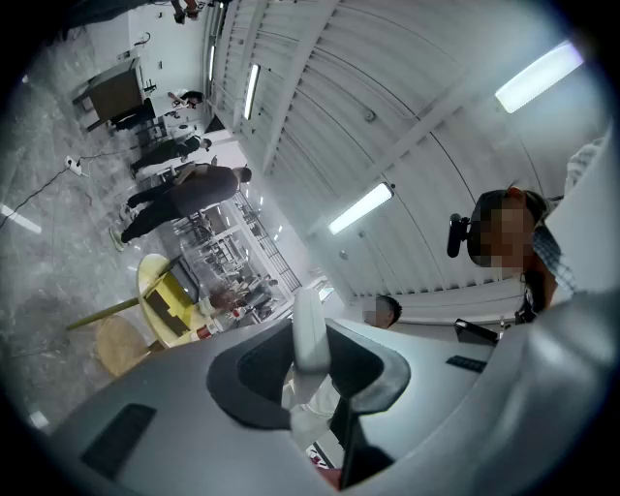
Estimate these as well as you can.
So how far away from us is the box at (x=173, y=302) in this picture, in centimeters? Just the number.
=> 45.6
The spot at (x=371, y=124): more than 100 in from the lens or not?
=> No
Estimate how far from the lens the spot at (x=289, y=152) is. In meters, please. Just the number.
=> 2.448
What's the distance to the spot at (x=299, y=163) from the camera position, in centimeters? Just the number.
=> 240.1
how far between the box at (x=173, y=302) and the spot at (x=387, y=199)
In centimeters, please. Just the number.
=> 171.4
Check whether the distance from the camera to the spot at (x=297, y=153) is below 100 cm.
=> No
